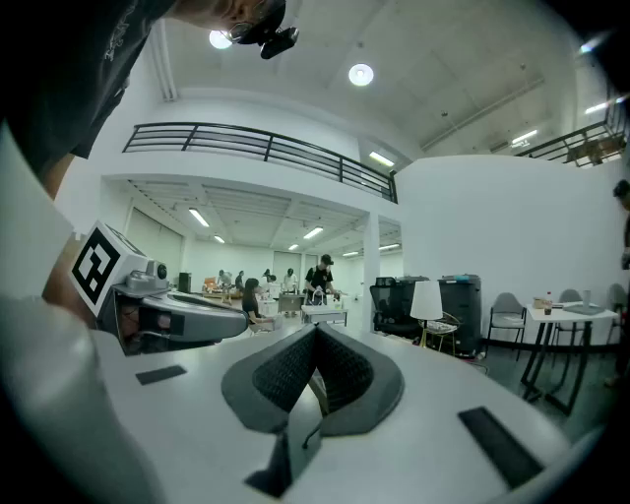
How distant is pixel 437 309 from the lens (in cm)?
53.7

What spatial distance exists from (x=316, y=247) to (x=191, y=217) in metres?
4.407

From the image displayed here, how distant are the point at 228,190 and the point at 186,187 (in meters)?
0.935

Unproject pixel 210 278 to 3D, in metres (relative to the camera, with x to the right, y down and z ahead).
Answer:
(-4.293, 1.093, 5.273)

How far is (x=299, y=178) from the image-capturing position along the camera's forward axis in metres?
2.310

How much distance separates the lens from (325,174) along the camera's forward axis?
2804 millimetres

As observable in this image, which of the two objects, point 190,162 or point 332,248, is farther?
point 332,248

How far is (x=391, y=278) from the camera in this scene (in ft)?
7.457

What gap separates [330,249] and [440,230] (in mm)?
3885

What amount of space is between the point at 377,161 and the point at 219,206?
19.251 feet

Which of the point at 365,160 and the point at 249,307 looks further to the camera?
the point at 365,160

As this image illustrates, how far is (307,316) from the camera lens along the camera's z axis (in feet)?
7.609

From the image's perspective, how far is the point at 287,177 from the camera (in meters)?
2.241

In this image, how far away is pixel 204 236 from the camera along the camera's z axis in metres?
5.283

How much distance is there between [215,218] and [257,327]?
137.27 inches

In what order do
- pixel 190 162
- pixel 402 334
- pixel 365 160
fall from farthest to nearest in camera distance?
pixel 365 160 → pixel 190 162 → pixel 402 334

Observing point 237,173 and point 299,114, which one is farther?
point 299,114

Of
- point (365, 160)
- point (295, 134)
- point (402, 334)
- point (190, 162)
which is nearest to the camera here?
point (402, 334)

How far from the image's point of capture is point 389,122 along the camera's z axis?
3.746m

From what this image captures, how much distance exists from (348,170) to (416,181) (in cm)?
156.6

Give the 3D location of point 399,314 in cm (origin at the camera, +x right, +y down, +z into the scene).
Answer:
(127.7, 97.0, 200.9)

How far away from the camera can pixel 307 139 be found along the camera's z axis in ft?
9.267

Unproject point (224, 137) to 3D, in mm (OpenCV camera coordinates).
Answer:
(-1688, -2120, 2111)
